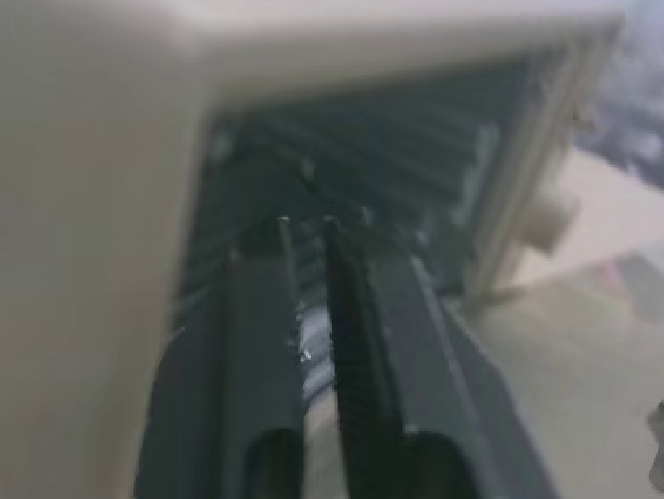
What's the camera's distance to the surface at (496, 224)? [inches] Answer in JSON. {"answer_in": 13.8}
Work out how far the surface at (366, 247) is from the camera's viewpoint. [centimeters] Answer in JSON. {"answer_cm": 8.2}
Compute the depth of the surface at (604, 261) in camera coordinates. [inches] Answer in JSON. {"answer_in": 19.2}
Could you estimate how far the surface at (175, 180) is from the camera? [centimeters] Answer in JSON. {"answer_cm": 8.7}
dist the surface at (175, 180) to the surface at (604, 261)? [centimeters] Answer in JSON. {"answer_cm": 45.5}
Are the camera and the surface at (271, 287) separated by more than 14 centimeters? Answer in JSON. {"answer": false}
